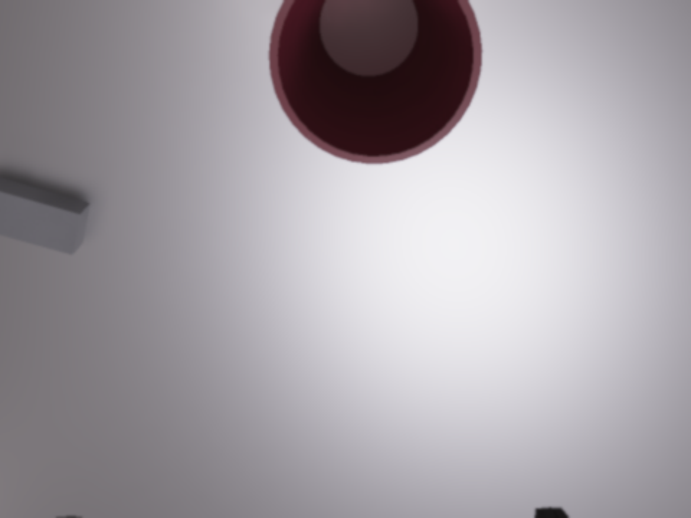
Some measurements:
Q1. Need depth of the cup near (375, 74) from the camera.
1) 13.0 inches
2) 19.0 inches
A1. 1

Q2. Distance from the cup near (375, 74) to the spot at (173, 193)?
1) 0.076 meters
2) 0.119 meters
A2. 2

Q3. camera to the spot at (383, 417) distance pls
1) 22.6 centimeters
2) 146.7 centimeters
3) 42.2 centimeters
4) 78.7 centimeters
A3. 3

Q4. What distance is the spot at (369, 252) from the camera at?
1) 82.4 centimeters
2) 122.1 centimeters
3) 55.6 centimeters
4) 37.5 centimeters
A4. 4

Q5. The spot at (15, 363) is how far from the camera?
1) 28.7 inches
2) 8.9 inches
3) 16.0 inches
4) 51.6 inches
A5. 3

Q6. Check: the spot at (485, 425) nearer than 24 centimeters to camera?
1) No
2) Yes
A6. 1

